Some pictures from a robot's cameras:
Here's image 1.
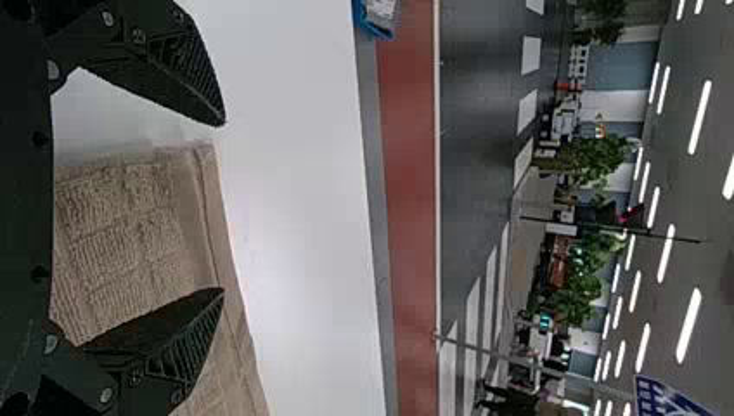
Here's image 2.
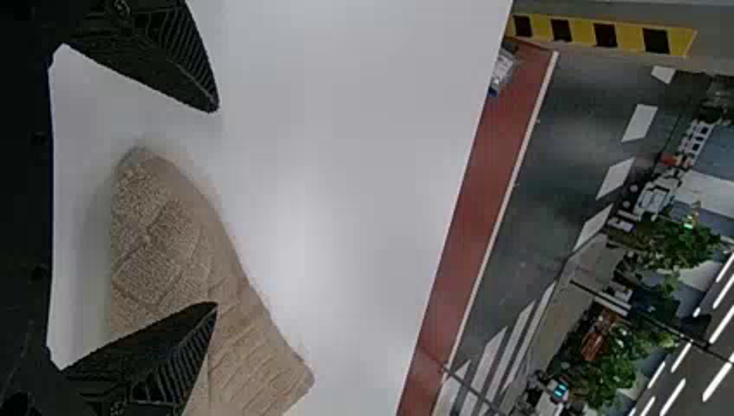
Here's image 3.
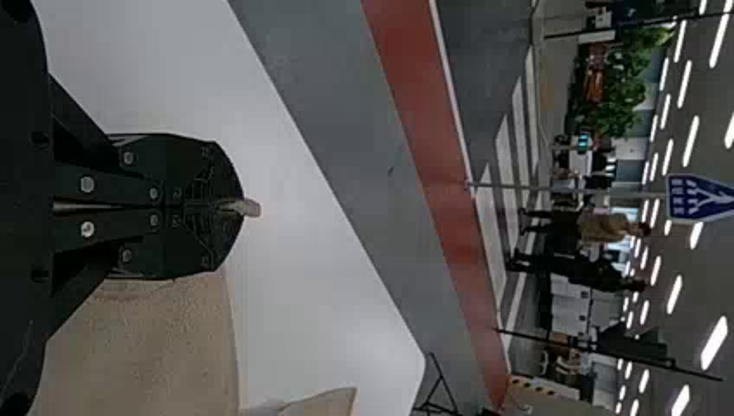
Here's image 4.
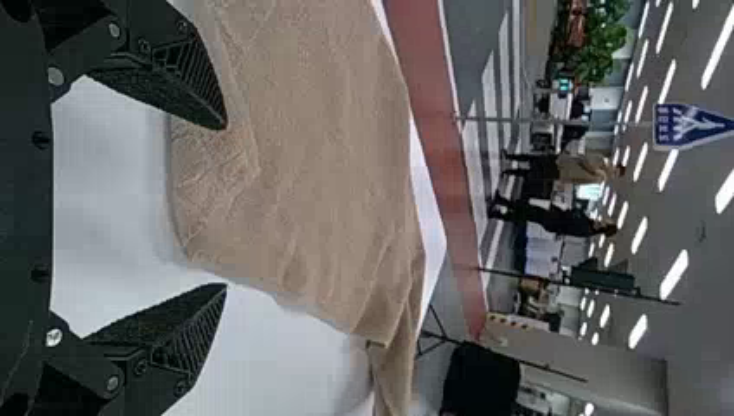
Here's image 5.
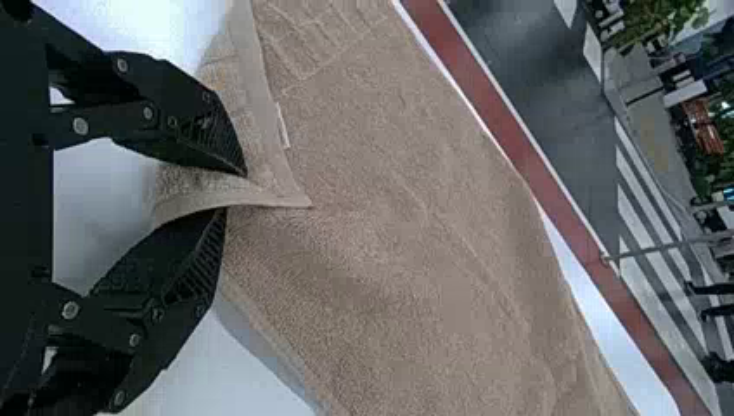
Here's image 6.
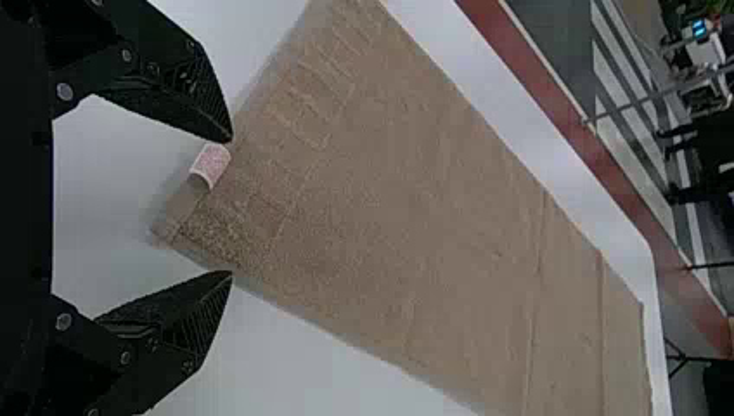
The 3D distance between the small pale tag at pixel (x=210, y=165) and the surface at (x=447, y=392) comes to 31 centimetres.
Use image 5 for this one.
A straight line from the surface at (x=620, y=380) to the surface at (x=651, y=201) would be 596 centimetres long.
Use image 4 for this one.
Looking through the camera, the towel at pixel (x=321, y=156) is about 40 centimetres away.
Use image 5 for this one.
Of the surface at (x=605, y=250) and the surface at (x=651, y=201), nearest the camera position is the surface at (x=605, y=250).
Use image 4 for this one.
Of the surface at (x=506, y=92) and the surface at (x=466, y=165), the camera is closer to the surface at (x=466, y=165).
